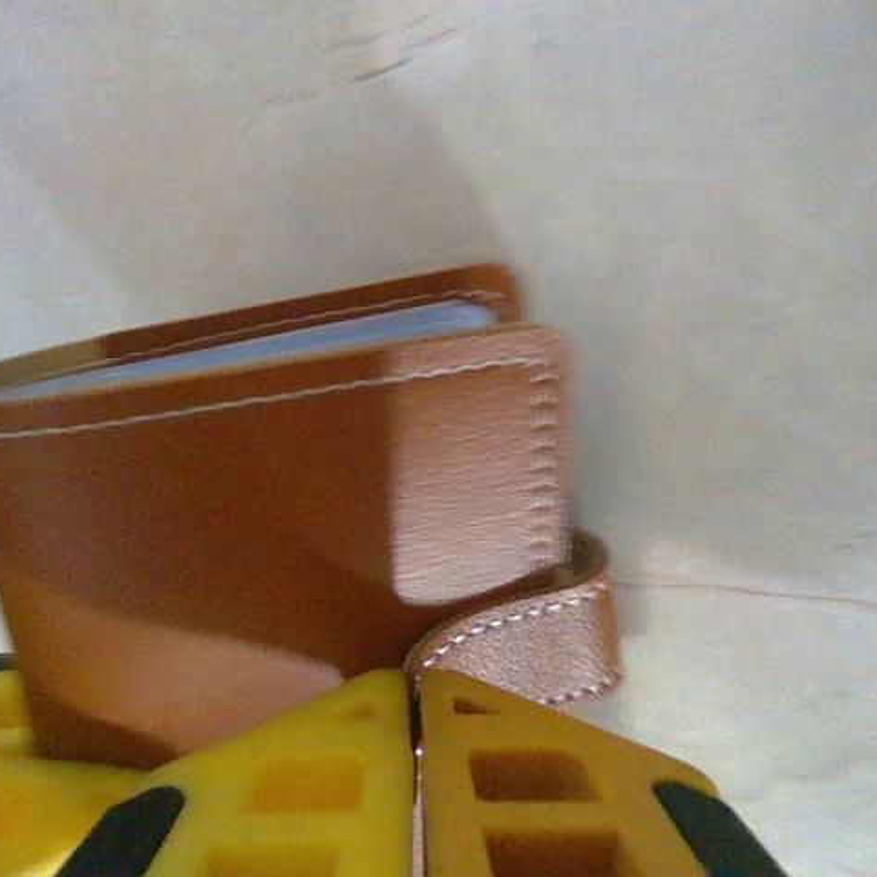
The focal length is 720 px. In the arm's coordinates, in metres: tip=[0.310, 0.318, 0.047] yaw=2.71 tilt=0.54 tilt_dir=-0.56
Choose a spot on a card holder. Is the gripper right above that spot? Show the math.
Card holder: pixel (249, 530)
Where the gripper would land: (522, 579)
Error right in the image ≈ -0.017 m
Error up in the image ≈ 0.026 m
Image right, in the arm's axes = (cos(yaw), sin(yaw)) = (cos(2.71), sin(2.71)) = (-0.908, 0.418)
Image up, in the arm's axes = (-sin(yaw), cos(yaw)) = (-0.418, -0.908)
Move = error right × image right + error up × image up = -0.017 × (-0.908, 0.418) + 0.026 × (-0.418, -0.908) = (0.005, -0.031) m
Target = tip + move = (0.310, 0.318) + (0.005, -0.031) = (0.315, 0.287) m
Distance to move = √(0.005² + (-0.031)²) = 0.031 m
Lined up (within 0.02 m)? 0.031 ≥ 0.02, so no
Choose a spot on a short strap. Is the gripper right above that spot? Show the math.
Short strap: pixel (532, 631)
Where the gripper would land: (522, 579)
Error right in the image ≈ 0.011 m
Error up in the image ≈ 0.008 m (measured in the arm's xy plane; from this camera angle, the point appears below the landing spot)
Image right, in the arm's axes = (cos(yaw), sin(yaw)) = (cos(2.71), sin(2.71)) = (-0.908, 0.418)
Image up, in the arm's axes = (-sin(yaw), cos(yaw)) = (-0.418, -0.908)
Move = error right × image right + error up × image up = 0.011 × (-0.908, 0.418) + 0.008 × (-0.418, -0.908) = (-0.013, -0.003) m
Target = tip + move = (0.310, 0.318) + (-0.013, -0.003) = (0.297, 0.315) m
Distance to move = √((-0.013)² + (-0.003)²) = 0.013 m
Lined up (within 0.02 m)? 0.013 < 0.02, so yes
